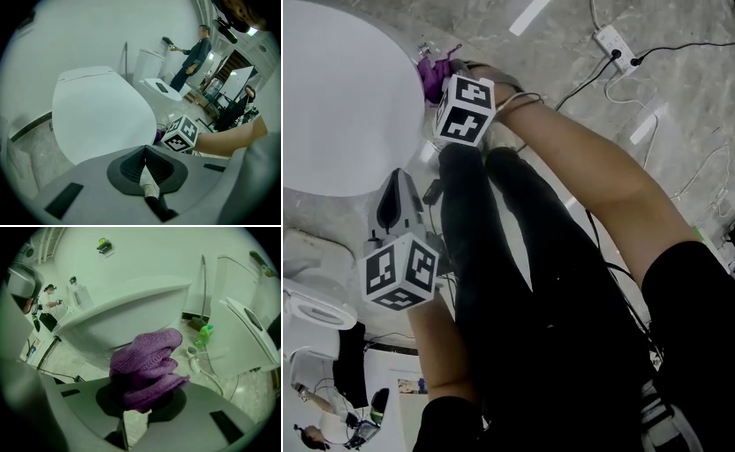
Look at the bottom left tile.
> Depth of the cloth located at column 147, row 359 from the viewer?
~7.9 centimetres
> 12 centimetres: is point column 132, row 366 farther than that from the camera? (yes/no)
no
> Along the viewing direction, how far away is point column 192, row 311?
~67.2 centimetres
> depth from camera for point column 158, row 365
~8.2 centimetres
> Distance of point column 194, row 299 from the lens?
~57.4 centimetres
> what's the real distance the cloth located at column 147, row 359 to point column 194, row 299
~92.6 centimetres
